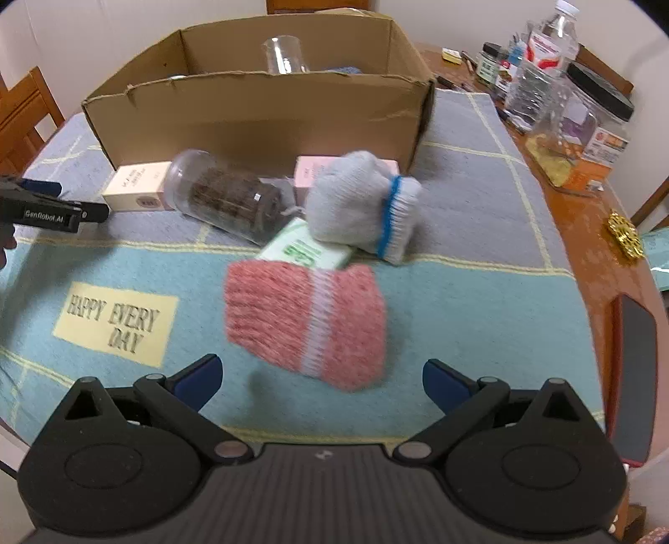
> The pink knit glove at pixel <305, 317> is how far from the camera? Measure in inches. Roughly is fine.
~6in.
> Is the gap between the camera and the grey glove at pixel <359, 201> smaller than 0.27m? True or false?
True.
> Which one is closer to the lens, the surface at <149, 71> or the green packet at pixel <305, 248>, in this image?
The green packet at pixel <305, 248>.
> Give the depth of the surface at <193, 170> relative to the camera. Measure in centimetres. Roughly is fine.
~21cm.
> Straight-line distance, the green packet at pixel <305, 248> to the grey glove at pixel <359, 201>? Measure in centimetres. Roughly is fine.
~5cm.
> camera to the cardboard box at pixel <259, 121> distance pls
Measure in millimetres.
~206mm.
